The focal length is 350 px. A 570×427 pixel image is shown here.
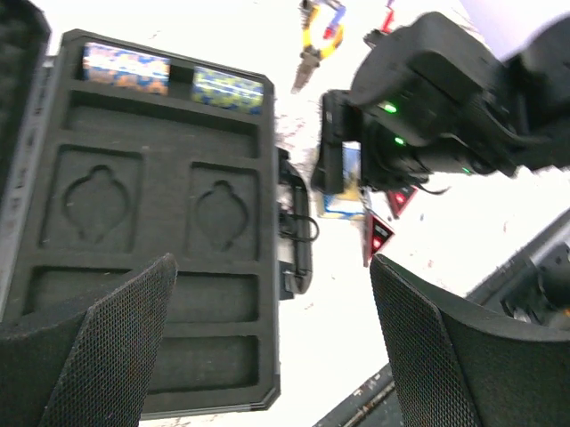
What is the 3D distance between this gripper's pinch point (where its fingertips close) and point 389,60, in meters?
0.155

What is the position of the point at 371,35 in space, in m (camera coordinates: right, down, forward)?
(0.082, -0.180, 0.341)

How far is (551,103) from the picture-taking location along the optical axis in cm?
19.8

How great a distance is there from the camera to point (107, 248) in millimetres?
285

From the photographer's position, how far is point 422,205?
0.488 metres

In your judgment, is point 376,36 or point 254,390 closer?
point 254,390

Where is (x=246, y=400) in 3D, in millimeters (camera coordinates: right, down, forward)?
(-34, 147, 278)

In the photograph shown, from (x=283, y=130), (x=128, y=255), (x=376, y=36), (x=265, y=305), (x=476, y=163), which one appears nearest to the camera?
(x=476, y=163)

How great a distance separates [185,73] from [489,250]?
47.4 centimetres

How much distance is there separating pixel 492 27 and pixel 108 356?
867 millimetres

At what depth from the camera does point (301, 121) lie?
1.488 feet

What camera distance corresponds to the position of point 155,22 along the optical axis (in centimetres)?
41.9

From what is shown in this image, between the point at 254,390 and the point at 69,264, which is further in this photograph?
the point at 254,390

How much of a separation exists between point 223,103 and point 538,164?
0.272 metres

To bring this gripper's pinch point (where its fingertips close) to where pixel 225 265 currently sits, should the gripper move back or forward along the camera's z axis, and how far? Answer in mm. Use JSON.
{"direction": "forward", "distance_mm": 155}

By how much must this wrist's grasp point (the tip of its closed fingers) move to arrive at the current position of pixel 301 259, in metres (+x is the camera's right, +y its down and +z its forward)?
(0.021, 0.025, 0.219)

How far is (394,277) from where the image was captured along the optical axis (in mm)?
118

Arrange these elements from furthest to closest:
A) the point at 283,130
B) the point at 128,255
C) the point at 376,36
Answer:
the point at 283,130 > the point at 376,36 > the point at 128,255

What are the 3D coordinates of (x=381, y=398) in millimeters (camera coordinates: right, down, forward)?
(103, 198, 381)

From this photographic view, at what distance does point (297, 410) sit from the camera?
34.1 cm

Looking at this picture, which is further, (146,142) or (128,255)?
(146,142)

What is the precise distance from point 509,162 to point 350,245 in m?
0.216

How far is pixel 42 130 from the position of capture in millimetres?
282

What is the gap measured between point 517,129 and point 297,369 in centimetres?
28.4

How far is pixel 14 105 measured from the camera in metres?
0.279

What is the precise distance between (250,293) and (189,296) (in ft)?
0.178

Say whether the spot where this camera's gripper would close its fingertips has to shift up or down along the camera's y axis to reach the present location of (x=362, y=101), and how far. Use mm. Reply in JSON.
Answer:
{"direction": "up", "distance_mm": 95}
